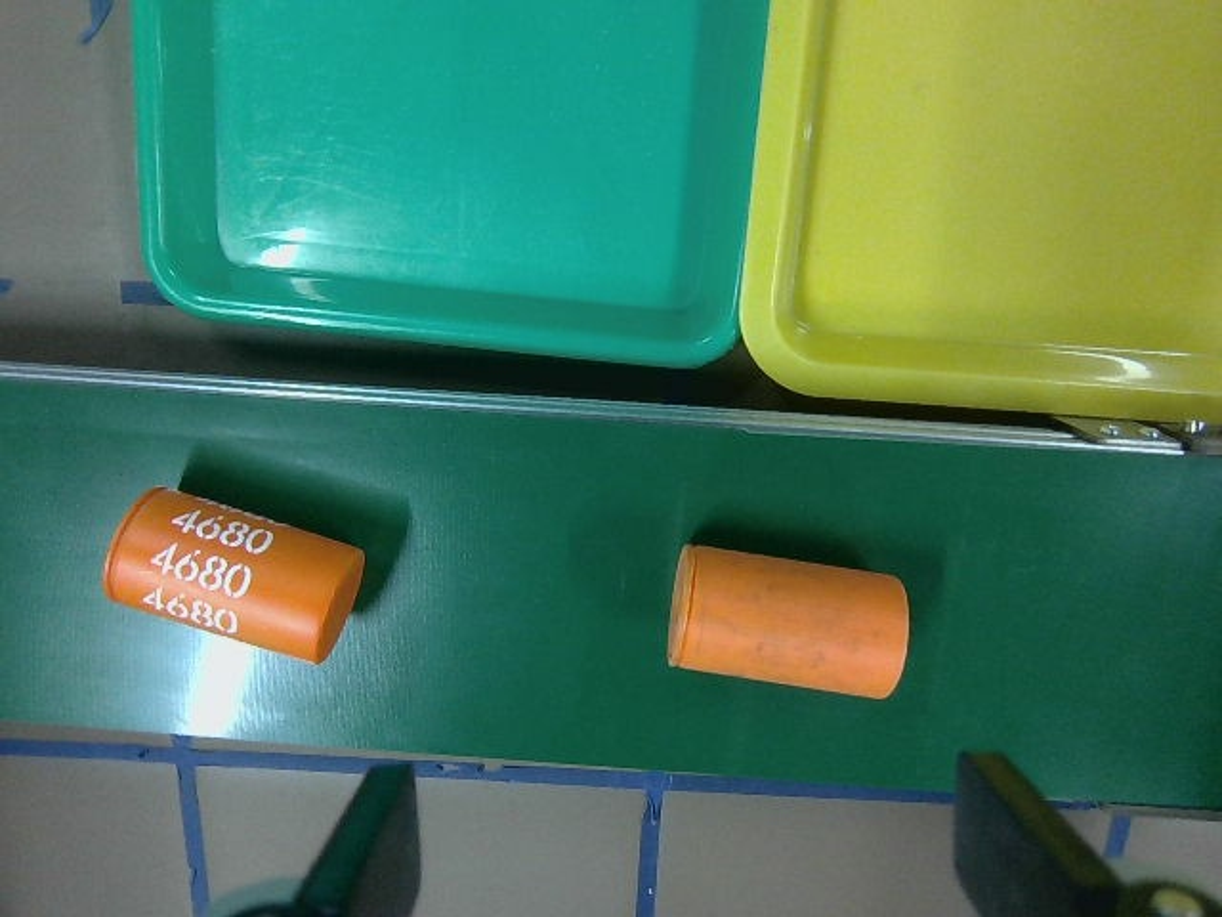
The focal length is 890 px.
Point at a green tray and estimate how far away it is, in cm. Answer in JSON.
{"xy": [503, 176], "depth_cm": 37.2}
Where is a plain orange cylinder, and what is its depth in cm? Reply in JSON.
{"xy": [753, 616], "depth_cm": 31.7}
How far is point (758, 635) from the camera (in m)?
0.32
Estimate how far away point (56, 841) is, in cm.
48.1
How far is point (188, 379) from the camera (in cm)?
33.6
